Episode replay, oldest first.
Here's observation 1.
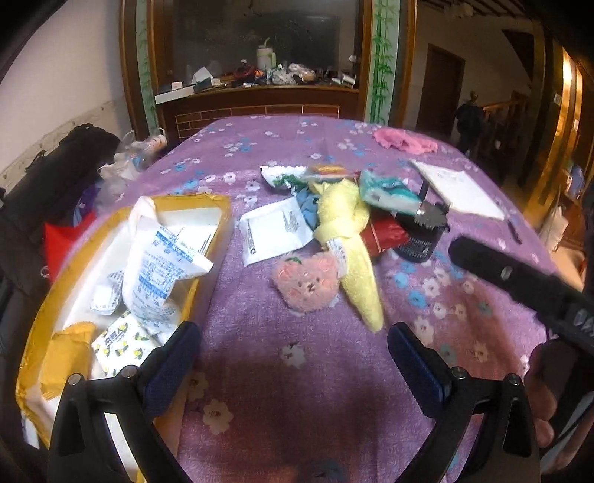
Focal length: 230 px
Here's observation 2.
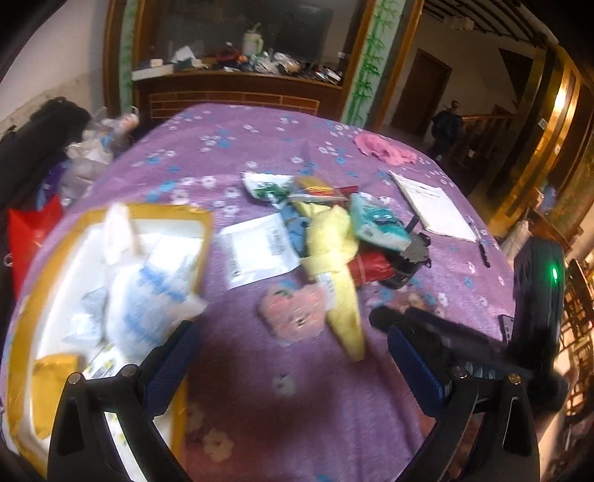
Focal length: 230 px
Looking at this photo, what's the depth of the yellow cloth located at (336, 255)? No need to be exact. approx. 203 mm
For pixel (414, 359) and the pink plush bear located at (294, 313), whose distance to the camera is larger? the pink plush bear located at (294, 313)
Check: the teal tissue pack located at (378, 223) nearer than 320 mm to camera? yes
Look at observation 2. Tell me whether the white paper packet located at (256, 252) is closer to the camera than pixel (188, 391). no
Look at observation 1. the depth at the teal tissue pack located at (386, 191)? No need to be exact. approx. 190 mm
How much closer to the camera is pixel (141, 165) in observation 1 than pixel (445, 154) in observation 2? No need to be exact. 1574 mm
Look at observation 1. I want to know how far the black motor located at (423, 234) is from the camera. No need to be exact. approx. 209 mm
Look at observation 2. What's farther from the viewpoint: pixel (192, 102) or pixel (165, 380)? pixel (192, 102)
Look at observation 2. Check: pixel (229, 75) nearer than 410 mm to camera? no
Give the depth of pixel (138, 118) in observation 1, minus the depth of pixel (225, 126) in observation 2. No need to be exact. 633 mm
